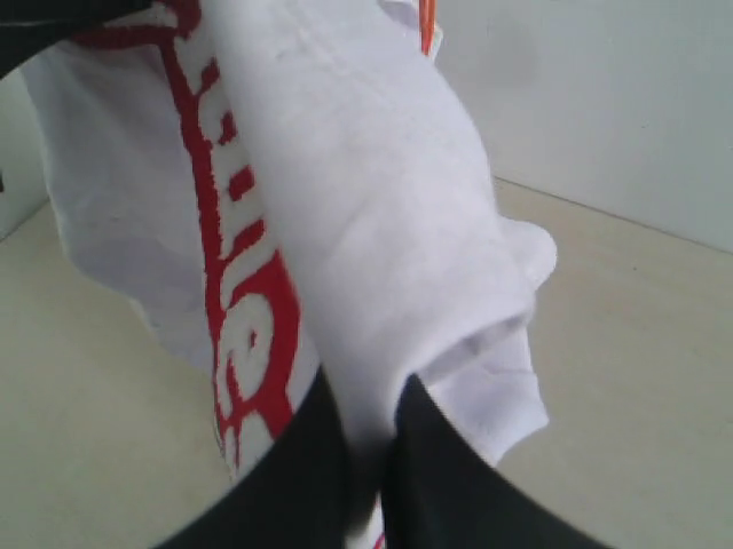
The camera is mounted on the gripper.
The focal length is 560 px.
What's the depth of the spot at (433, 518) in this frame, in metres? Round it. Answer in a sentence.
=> From the viewpoint of this photo, the spot at (433, 518) is 0.06 metres away.
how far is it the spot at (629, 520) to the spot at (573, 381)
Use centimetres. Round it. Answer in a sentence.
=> The segment joining the spot at (629, 520) and the spot at (573, 381) has a length of 11 centimetres.
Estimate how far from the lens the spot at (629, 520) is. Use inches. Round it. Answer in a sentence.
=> In camera coordinates, the spot at (629, 520) has a depth of 16 inches.
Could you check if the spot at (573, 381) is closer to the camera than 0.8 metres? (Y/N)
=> Y.
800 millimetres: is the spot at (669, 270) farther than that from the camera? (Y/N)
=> N.
